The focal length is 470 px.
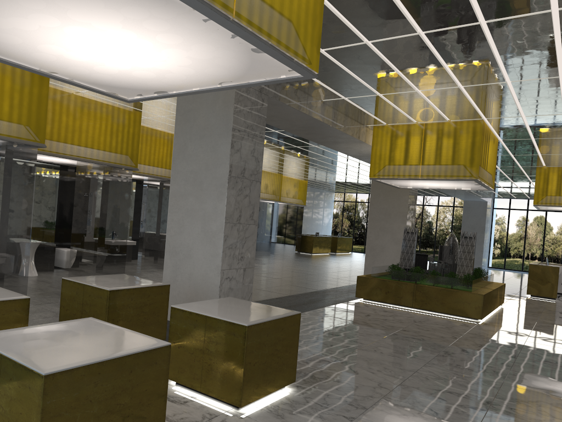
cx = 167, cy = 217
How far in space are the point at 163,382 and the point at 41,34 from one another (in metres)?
3.69

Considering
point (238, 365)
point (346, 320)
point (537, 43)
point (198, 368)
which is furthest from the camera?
point (346, 320)

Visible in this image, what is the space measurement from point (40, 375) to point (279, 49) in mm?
3702

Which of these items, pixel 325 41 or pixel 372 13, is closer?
pixel 372 13

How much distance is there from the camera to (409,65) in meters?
9.65

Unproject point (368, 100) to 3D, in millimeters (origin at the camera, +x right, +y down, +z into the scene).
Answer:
(5410, -3142, 12559)

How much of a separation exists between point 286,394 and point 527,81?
28.6 ft

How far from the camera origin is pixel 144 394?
455 centimetres

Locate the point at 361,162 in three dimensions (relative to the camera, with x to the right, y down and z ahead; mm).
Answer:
(10267, -2905, 24666)

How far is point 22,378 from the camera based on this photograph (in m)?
3.85

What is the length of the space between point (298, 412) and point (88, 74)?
516cm

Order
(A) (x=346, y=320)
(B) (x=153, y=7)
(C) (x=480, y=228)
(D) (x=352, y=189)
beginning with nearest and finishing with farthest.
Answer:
(B) (x=153, y=7) → (A) (x=346, y=320) → (C) (x=480, y=228) → (D) (x=352, y=189)

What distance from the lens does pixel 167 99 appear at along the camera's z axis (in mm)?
14206

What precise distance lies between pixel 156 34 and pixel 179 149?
252 inches

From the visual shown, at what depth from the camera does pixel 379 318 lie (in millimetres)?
13141

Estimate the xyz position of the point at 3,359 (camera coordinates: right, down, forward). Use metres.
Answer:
(-1.42, 1.22, 4.06)

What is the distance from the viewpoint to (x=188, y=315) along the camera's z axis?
6.53 meters

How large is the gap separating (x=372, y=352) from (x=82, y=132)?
33.0ft

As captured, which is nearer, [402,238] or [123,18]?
[123,18]

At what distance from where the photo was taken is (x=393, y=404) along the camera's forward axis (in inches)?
264

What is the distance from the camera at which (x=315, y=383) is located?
24.1 feet

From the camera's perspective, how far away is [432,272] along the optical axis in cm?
1515

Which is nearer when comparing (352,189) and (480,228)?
(480,228)
